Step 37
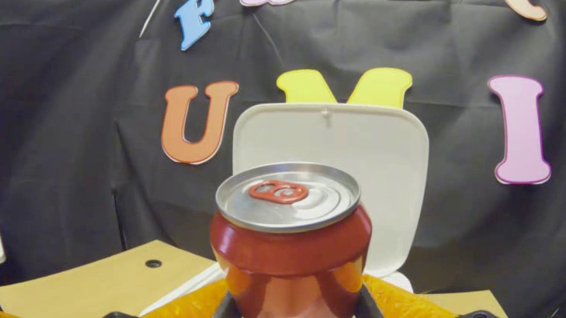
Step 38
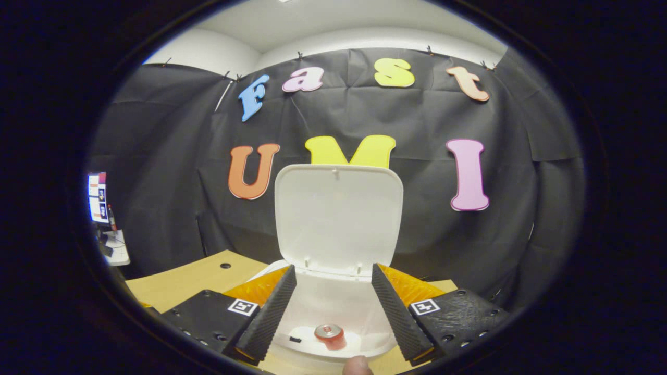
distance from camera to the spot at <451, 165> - 50 cm.
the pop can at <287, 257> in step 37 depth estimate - 8 cm.
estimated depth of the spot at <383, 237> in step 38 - 24 cm.
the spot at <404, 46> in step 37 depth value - 53 cm.
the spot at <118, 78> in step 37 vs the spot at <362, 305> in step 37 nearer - The spot at <362, 305> in step 37.
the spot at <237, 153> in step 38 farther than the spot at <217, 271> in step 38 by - 22 cm.
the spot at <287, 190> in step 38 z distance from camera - 26 cm.
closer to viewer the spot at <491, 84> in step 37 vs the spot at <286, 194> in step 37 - The spot at <286, 194> in step 37.
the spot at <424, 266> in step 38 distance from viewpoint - 54 cm.
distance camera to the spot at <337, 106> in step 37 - 23 cm.
